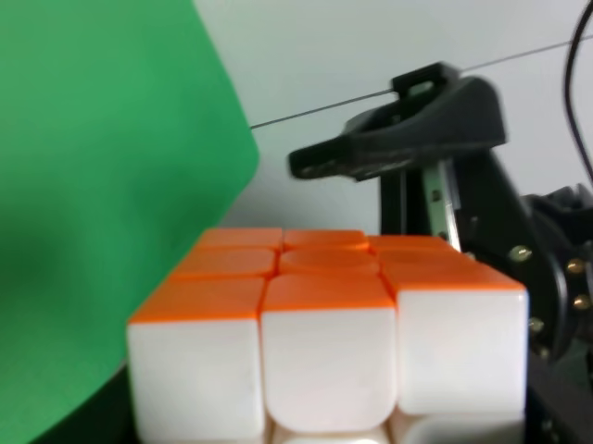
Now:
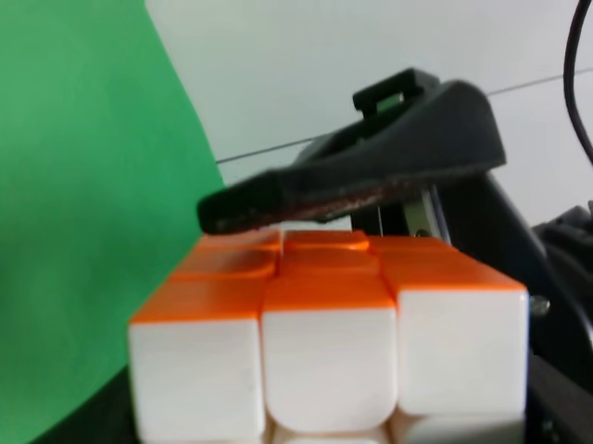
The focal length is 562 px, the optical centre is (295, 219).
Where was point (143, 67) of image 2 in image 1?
[178, 39]
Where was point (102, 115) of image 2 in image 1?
[136, 82]
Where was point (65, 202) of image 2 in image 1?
[98, 156]
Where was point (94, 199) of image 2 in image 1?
[125, 155]
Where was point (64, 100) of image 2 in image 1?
[100, 68]
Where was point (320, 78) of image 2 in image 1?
[343, 45]
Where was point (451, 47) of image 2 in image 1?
[468, 13]
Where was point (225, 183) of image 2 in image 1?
[260, 148]
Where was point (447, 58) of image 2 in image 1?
[464, 24]
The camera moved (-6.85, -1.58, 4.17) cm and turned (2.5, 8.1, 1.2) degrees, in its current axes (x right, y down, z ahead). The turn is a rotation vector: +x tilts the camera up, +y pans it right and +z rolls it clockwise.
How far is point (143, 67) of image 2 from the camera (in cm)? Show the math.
In image 1: (178, 39)
Lens distortion: small
With the camera's turn undone = (178, 39) rotated by (-2.5, -8.1, -1.2) degrees = (90, 62)
Parallax in x = 90 - 143 = -53 px
Pixels from centre = 90 - 295 = -205 px
Depth = (focal length * move right - pixels from centre * move ahead) / parallax = (562 * (-6.85) - (-205) * 4.17) / (-53) = (-3849.7 - (-854.85)) / (-53) = -2994.85 / (-53) = 56.5 cm
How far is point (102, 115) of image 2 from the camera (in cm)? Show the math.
In image 1: (136, 82)
Lens distortion: small
With the camera's turn undone = (136, 82) rotated by (-2.5, -8.1, -1.2) degrees = (45, 106)
Parallax in x = 45 - 102 = -57 px
Pixels from centre = 45 - 295 = -250 px
Depth = (focal length * move right - pixels from centre * move ahead) / parallax = (562 * (-6.85) - (-250) * 4.17) / (-57) = (-3849.7 - (-1042.5)) / (-57) = -2807.2 / (-57) = 49.2 cm
